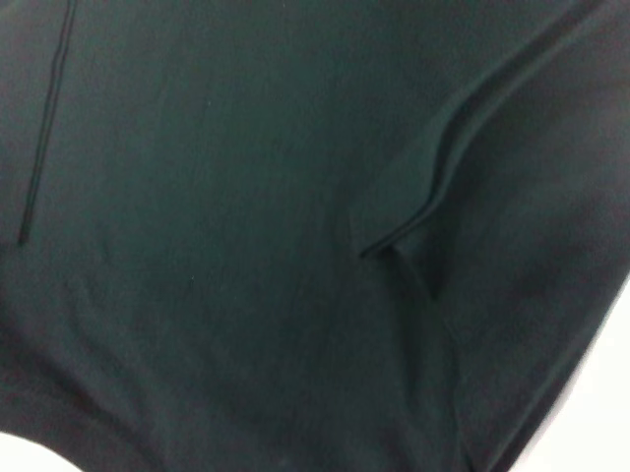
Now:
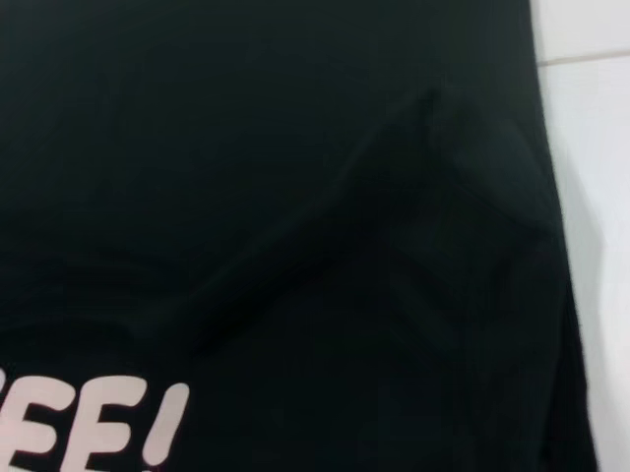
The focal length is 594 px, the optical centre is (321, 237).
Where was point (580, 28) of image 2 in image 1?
out of view
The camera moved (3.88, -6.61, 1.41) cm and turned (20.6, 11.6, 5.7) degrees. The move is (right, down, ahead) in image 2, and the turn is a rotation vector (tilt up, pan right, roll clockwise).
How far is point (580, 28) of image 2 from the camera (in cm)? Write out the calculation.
Match in image 1: out of view, so can't triangulate
Estimated depth ≈ 29.6 cm
